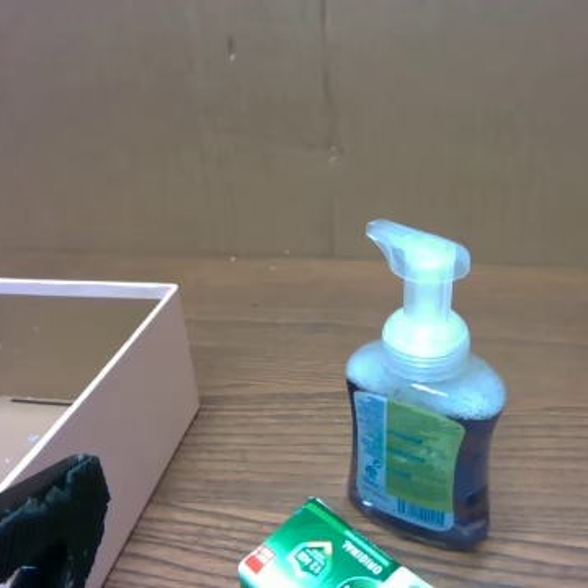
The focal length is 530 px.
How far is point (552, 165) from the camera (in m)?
0.55
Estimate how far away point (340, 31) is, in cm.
52.4
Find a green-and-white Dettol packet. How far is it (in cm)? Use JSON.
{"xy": [316, 554], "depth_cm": 25.2}
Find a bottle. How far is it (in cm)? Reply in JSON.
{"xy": [425, 389], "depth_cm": 25.0}
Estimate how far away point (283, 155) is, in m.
0.59
